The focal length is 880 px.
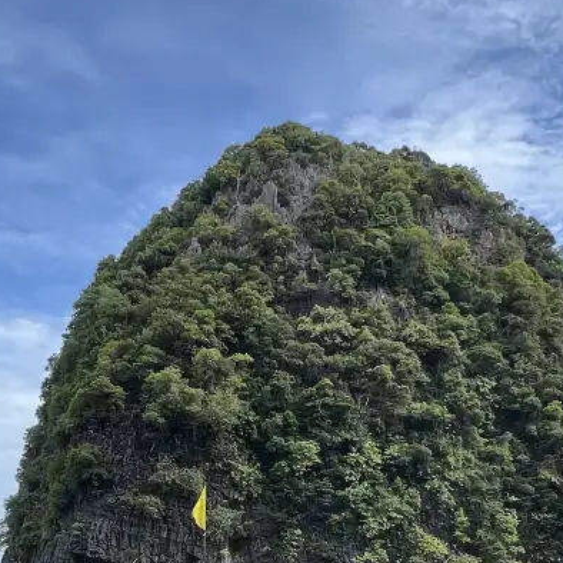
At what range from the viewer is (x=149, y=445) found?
149 ft

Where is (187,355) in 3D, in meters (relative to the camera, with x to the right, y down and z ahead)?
(-5.09, 4.01, 47.96)

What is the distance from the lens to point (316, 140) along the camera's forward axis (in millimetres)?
65917

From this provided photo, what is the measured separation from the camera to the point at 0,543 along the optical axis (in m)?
57.1

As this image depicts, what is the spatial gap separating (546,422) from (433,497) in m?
9.44

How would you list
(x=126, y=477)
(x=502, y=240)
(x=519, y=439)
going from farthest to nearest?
(x=502, y=240)
(x=519, y=439)
(x=126, y=477)

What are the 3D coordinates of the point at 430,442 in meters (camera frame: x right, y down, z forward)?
(8.36, 8.99, 48.79)

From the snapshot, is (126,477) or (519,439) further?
(519,439)

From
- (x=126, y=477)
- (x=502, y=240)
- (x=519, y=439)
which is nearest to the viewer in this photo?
(x=126, y=477)

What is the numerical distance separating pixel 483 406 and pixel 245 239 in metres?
18.2

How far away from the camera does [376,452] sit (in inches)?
1836

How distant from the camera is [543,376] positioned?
5407cm

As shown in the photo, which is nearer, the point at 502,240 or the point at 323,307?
the point at 323,307

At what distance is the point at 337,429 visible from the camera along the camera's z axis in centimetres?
4701

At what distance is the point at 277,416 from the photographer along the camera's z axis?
47.0 m

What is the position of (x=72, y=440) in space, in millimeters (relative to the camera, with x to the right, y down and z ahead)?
(-11102, 8458, 46691)

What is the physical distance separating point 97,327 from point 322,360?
1407 centimetres

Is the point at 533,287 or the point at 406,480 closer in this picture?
the point at 406,480

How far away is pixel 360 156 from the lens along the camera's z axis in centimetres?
6499

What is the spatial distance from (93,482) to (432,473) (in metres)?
18.1

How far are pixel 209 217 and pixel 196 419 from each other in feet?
55.6

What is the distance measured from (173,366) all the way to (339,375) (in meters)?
9.30

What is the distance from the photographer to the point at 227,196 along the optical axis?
202 ft
